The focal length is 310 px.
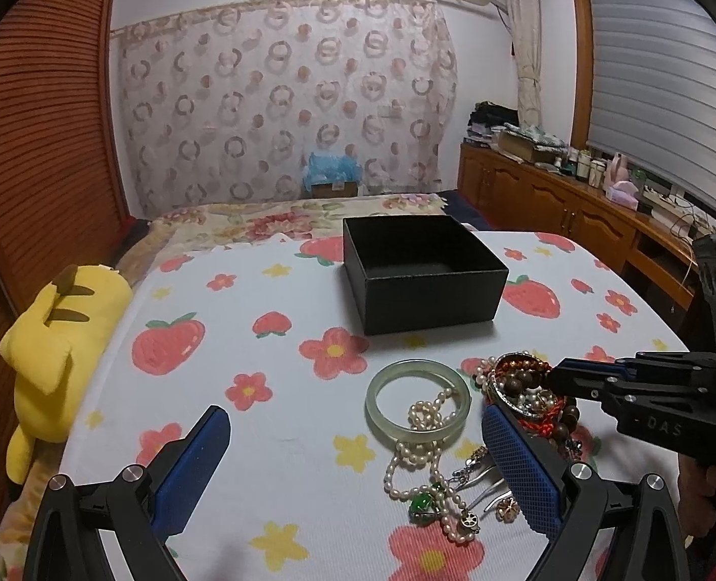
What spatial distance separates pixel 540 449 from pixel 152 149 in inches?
93.55

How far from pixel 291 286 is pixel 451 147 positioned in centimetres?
225.5

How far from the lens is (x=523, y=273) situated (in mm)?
356

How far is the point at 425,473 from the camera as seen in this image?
0.525 ft

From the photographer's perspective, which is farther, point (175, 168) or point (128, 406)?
point (175, 168)

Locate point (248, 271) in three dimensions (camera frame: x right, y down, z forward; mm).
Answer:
(-129, -24, 350)

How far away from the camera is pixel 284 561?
0.11 meters

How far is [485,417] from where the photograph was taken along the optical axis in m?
0.10

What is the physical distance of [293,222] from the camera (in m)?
1.22

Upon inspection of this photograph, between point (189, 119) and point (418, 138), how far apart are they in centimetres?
158.2

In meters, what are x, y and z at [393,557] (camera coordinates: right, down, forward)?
(0.019, 0.138, 0.117)

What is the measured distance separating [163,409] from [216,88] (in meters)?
2.11

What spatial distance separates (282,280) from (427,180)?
211.6cm

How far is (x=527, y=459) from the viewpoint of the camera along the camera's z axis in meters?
0.07

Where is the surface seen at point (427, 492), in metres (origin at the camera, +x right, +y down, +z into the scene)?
(0.039, 0.111, 0.143)

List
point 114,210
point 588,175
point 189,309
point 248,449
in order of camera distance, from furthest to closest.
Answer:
point 588,175, point 114,210, point 189,309, point 248,449

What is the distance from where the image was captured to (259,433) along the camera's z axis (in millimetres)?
182

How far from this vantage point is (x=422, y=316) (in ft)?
0.84

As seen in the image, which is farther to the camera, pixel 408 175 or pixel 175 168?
pixel 408 175

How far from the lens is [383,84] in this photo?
1.78 meters

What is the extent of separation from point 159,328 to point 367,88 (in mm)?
2098

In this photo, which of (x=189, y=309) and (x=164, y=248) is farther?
(x=164, y=248)

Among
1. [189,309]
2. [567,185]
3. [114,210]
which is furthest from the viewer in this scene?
[567,185]
